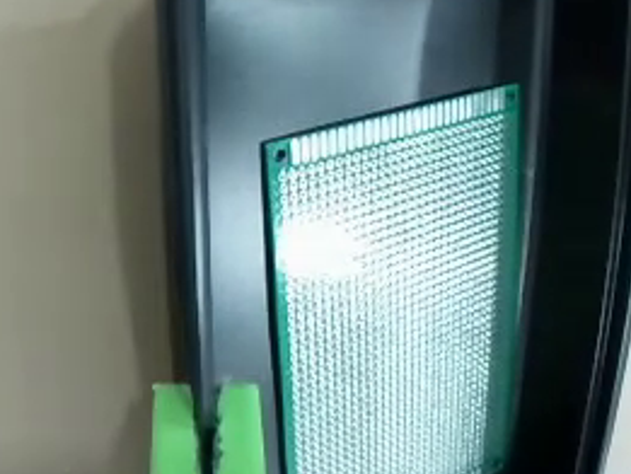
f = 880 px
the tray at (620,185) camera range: 8.4 inches
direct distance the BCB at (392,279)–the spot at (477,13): 2.4 inches
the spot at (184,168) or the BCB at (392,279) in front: the spot at (184,168)
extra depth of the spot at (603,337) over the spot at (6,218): 2.8 inches
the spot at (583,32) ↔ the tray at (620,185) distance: 1.6 inches
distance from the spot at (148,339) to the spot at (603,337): 4.8 inches
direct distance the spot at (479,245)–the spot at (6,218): 4.4 inches
